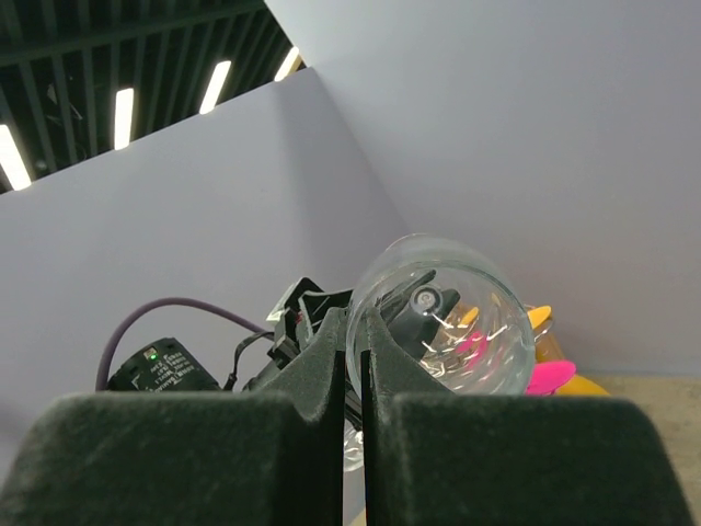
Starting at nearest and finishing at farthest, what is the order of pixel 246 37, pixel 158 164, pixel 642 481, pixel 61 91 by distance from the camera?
pixel 642 481
pixel 158 164
pixel 61 91
pixel 246 37

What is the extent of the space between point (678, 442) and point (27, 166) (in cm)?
365.1

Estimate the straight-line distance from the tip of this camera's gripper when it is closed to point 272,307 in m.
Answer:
0.835

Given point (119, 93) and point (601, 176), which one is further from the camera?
point (119, 93)

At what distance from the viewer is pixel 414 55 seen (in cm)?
83.6

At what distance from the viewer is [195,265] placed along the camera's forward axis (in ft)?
2.987

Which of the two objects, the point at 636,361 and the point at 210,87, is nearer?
the point at 636,361

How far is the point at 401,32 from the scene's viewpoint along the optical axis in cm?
83.2

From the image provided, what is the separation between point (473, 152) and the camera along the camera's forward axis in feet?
2.817

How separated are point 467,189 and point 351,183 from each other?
30.0cm

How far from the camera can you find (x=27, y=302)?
0.788m

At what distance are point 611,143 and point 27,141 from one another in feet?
10.568

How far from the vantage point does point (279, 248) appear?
986 mm

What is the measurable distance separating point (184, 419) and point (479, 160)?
2.927 feet

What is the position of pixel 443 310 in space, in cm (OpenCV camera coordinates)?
(3.5, 1.7, 17.9)

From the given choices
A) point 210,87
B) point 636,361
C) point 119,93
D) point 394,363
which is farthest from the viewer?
point 210,87

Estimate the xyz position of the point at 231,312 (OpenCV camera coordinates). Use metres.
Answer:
(-0.271, 0.094, 0.924)

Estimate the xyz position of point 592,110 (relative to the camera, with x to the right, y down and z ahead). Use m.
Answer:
(0.360, -0.244, 0.654)

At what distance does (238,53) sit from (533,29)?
291.0 centimetres

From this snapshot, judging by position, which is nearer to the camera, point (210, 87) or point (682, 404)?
point (682, 404)

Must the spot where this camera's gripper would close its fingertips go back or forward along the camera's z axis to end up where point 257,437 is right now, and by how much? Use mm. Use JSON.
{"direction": "back", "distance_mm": 117}

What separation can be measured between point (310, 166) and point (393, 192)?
221mm

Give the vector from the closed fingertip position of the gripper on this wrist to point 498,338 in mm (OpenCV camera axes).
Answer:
(56, 11, 18)

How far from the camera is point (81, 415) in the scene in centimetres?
3.4

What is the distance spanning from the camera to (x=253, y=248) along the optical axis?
0.963m

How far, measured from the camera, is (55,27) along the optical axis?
6.558ft

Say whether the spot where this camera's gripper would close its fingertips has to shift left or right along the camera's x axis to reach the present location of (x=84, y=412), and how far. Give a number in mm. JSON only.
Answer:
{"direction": "left", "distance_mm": 21}
